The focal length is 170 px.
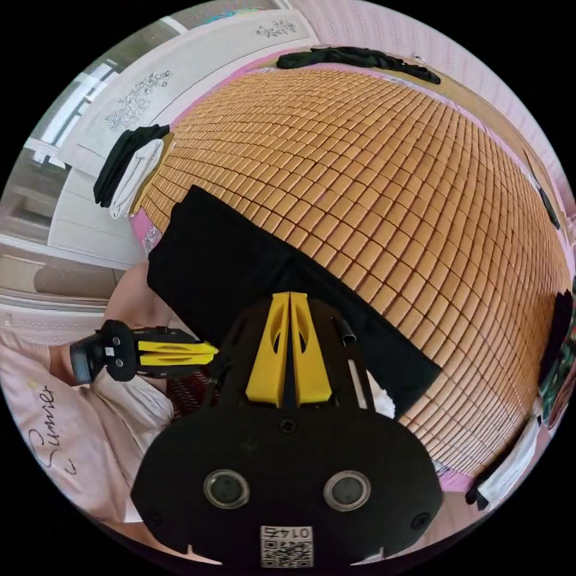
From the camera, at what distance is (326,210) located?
220 mm

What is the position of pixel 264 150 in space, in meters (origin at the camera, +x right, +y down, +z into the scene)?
(-0.046, -0.277, 0.256)

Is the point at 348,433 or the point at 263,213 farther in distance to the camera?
the point at 263,213

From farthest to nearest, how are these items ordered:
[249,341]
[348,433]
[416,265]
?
[416,265] > [249,341] > [348,433]

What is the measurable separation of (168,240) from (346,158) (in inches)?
14.14

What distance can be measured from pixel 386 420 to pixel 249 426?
0.151 feet

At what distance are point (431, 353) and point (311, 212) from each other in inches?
10.06

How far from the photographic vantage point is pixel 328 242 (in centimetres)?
21.5

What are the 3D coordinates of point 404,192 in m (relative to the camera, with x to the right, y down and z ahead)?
(0.178, -0.156, 0.194)

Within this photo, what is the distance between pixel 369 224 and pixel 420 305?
12.8 centimetres

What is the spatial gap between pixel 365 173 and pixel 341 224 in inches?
4.18

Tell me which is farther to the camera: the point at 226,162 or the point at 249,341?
the point at 226,162

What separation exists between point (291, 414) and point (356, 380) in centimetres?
3.2

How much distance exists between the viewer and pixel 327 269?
213 mm

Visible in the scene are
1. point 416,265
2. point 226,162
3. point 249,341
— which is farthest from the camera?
point 226,162

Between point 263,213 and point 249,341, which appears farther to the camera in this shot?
point 263,213

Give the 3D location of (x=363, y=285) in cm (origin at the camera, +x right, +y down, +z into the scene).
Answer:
(9.5, -1.1, 20.1)

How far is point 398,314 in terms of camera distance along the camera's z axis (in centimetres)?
18.6

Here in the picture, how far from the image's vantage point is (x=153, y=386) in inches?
11.21

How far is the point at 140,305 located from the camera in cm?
24.6

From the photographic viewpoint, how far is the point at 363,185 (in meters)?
0.209

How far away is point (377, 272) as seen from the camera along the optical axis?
7.78 inches

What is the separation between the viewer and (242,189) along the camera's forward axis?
25.7cm
